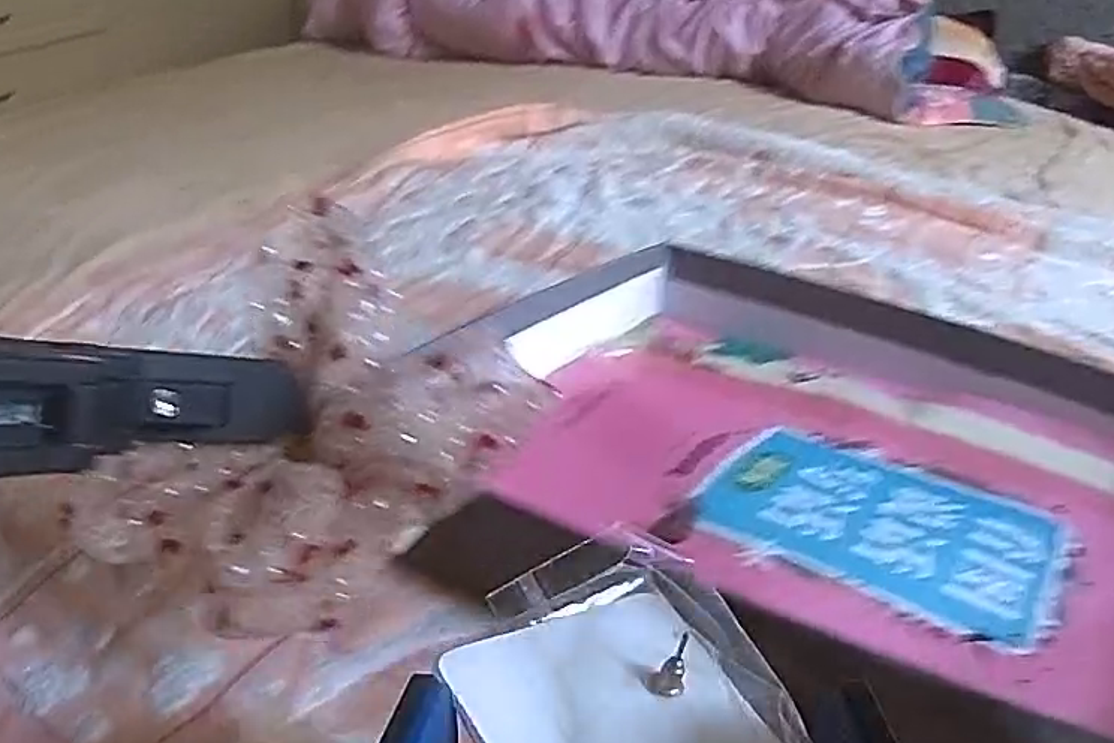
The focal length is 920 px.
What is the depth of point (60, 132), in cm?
90.5
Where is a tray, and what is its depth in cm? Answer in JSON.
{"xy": [1083, 629], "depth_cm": 26.0}
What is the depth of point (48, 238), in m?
0.543
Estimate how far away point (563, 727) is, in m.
0.121
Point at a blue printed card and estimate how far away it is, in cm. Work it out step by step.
Position in the image: (933, 549)
Edge pixels: (712, 473), (1062, 594)
Size in the image = sqrt((1062 - 712)^2 + (594 - 473)^2) = 370 px
True size ≈ 12.6 cm
Depth = focal length * true size / size in the image = 920 * 12.6 / 370 = 31.3 cm
